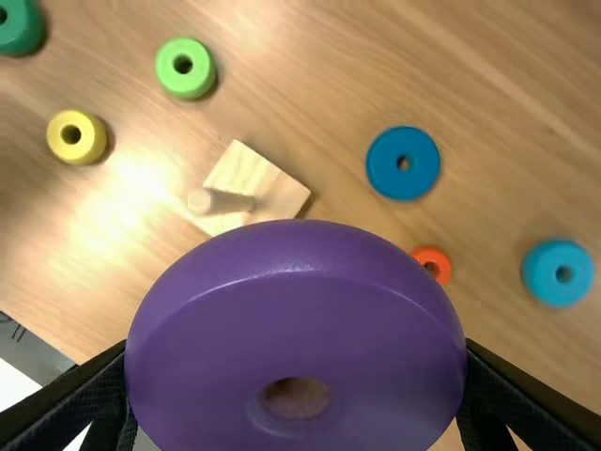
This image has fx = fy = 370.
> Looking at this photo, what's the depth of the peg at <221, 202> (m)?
I'd say 0.218 m.
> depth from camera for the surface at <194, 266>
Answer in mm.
Its depth is about 77 mm.
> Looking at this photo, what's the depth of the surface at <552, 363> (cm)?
Maybe 35.6 cm.
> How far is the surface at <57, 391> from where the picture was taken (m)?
It's 0.066 m away.
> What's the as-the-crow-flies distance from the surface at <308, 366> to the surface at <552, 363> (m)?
The distance is about 0.389 m.
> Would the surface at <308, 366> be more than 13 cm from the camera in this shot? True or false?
False
